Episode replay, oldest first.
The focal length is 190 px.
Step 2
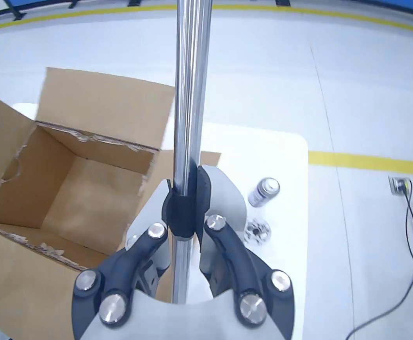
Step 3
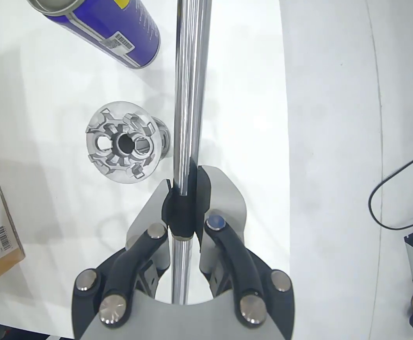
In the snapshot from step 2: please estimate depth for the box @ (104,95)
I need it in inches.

15.2 in

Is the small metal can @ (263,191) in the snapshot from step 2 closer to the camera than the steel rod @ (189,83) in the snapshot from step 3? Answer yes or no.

no

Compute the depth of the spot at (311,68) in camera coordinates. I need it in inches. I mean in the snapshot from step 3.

26.5 in

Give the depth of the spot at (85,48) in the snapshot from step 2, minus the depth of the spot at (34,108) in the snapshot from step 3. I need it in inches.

54.7 in

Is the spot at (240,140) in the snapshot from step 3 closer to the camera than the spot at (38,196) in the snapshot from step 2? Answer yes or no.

yes

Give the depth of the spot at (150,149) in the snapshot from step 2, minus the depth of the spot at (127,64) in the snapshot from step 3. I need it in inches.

7.7 in

